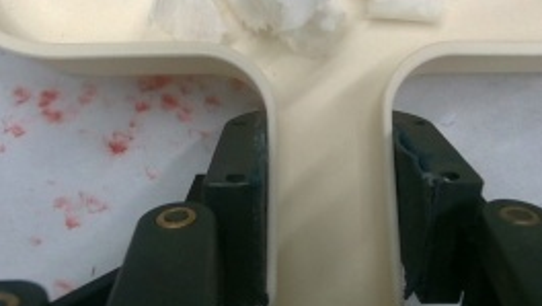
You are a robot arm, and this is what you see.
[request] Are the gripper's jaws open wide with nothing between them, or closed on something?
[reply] The jaws are closed on the narrow part of a cream-coloured plastic object.
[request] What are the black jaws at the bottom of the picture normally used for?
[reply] They are used for gripping and holding objects.
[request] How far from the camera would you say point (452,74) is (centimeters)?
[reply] Approx. 10.6cm.
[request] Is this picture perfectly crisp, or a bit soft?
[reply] A bit soft and grainy
